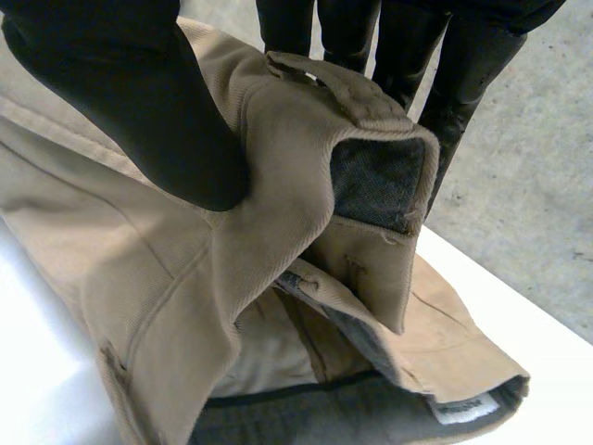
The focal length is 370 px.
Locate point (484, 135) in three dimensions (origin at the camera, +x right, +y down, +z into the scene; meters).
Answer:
(0.329, -0.144, 0.625)

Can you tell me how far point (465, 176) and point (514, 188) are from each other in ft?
0.262

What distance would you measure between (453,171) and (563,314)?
0.302 metres

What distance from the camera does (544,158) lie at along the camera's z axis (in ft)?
1.930

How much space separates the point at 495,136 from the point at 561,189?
0.132 m

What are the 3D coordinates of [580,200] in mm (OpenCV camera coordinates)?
(457, -30, 574)

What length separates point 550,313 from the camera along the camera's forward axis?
615mm

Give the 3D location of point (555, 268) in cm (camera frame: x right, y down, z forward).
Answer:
(43.8, 8.2, 60.4)

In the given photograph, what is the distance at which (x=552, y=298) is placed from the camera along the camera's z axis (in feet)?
2.011

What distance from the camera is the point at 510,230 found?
628 mm

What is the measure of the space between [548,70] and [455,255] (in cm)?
32.7

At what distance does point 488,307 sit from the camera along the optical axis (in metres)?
0.547

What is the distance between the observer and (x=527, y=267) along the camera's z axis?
2.047 ft

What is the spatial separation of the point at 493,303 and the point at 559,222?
180 millimetres

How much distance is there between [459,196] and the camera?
659 millimetres

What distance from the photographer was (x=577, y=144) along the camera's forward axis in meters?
0.564

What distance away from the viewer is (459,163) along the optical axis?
0.650m

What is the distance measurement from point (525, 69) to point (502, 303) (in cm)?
37.8
